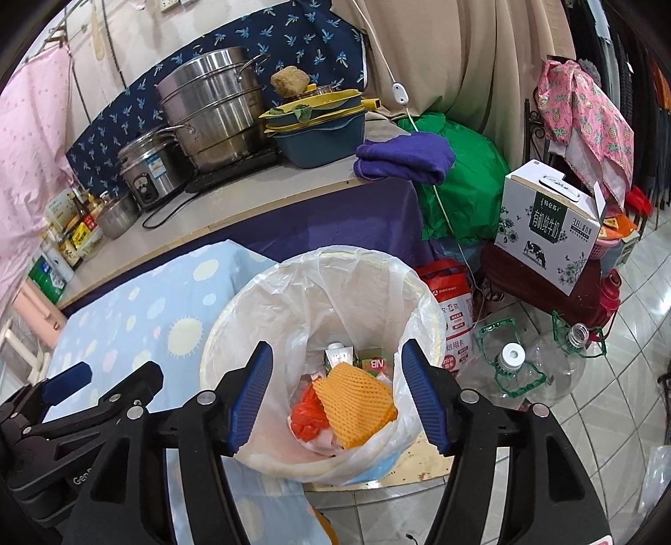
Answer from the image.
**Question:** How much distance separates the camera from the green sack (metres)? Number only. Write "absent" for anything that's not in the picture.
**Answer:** 0.549

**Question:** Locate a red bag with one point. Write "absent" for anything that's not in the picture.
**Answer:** (451, 302)

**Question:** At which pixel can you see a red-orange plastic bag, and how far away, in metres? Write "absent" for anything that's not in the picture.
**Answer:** (303, 419), 0.308 m

